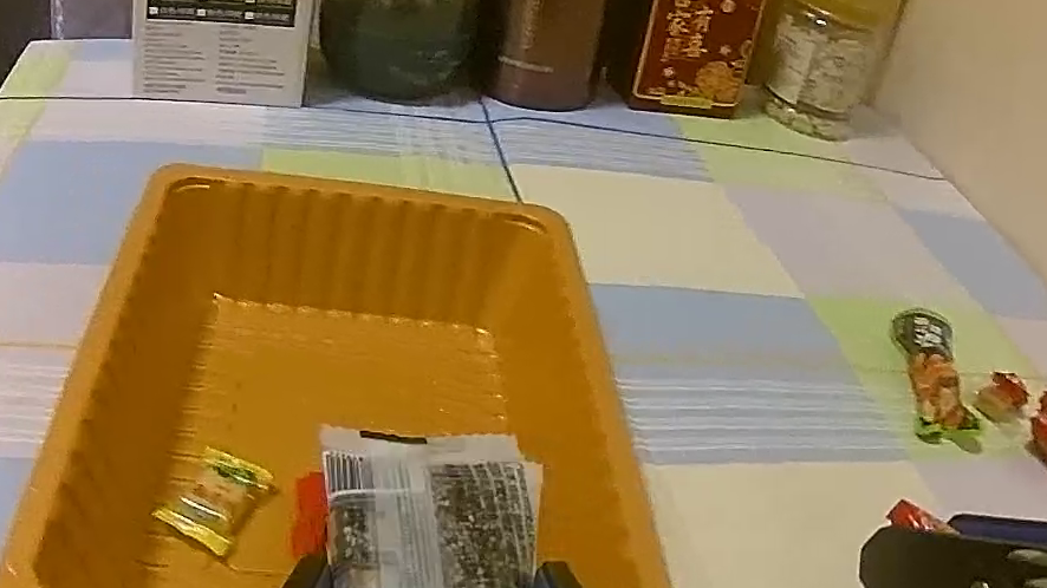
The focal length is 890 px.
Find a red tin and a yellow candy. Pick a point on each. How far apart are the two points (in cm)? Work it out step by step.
Red tin: at (704, 21), depth ≈ 67.5 cm
Yellow candy: at (214, 500), depth ≈ 33.9 cm
Difference in the image plane ≈ 46.1 cm
Depth difference = 67.5 - 33.9 = 33.6 cm
Straight-line distance = sqrt(difference in the image plane^2 + depth difference^2) = sqrt(46.1^2 + 33.6^2) = 57.0 cm
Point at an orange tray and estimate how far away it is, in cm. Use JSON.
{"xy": [344, 234], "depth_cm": 44.2}
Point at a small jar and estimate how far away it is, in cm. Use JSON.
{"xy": [823, 57], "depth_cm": 70.4}
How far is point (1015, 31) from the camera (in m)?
0.633
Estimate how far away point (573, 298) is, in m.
0.398
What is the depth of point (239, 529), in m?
0.344
